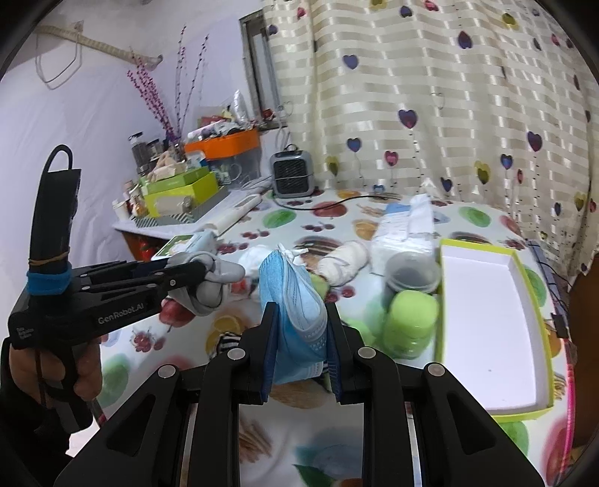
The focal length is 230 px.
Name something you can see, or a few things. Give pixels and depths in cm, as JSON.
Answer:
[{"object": "folded blue face mask", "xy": [296, 300], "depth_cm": 11.5}, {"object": "dark lidded jar", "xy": [412, 277], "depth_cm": 23.4}, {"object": "lime-green container", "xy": [412, 318], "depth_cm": 18.8}]

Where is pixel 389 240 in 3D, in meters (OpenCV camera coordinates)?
(0.124, -0.014, 0.293)

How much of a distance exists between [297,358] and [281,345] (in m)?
0.010

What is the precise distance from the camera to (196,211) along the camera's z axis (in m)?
0.641

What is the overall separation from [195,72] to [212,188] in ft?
1.985

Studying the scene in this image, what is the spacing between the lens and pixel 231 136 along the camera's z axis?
70.4 cm

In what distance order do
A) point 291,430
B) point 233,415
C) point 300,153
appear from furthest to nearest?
point 300,153 > point 291,430 > point 233,415

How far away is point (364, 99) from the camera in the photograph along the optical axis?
560 mm

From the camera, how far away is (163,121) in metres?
0.807

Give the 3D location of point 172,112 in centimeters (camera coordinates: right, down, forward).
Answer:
(-58.1, -64.4, 81.0)

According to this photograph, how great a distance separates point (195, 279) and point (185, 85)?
1.061 meters

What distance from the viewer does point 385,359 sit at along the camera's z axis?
0.245ft

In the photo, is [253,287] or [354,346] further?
[253,287]

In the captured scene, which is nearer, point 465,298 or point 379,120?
point 465,298

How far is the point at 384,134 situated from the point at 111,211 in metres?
1.218

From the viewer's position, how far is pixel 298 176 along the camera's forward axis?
2.001 ft

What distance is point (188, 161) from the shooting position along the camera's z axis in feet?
2.610

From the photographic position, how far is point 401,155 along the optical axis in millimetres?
622
